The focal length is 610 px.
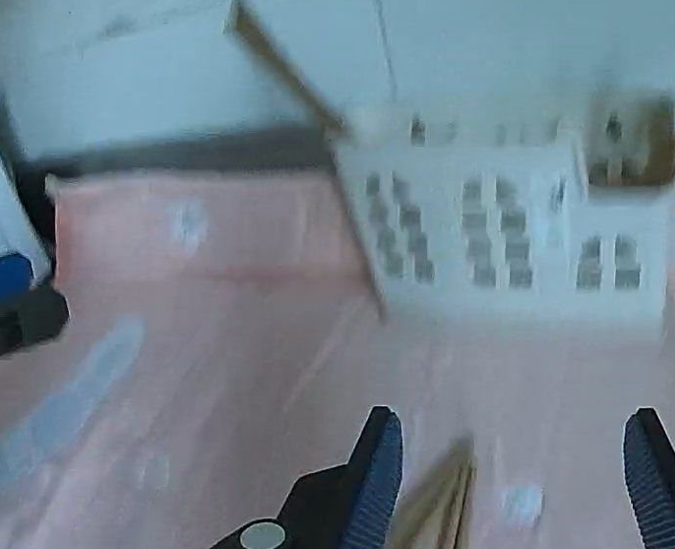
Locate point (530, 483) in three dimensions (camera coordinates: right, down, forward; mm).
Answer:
(94, 108, 284)

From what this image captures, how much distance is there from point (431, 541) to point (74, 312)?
436mm

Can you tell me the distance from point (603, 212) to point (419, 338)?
6.09 inches

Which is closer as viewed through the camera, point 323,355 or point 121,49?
point 323,355

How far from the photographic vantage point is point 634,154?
0.317 meters

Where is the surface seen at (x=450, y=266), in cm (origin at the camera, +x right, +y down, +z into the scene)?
(6.7, -0.5, 35.6)

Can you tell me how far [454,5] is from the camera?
1.188 feet

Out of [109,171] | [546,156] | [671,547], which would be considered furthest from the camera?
[109,171]

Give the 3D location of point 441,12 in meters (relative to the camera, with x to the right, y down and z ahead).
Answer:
(0.061, -0.172, 0.369)

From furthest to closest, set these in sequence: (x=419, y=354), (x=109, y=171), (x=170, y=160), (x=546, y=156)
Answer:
(x=109, y=171) → (x=170, y=160) → (x=419, y=354) → (x=546, y=156)

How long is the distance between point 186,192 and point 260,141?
0.090 meters

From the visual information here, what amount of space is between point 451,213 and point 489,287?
0.175ft

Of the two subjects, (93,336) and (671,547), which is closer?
(671,547)

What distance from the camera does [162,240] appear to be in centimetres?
56.2

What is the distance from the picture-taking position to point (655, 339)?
1.081 feet

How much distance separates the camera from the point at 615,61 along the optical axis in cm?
33.3

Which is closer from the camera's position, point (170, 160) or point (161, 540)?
point (161, 540)

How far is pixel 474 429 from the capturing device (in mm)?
324

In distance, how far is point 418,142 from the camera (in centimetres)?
31.5

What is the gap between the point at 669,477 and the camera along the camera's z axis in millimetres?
81

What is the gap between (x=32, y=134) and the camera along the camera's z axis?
2.136 ft

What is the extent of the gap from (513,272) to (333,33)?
0.710 feet

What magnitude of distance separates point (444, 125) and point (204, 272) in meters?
0.273
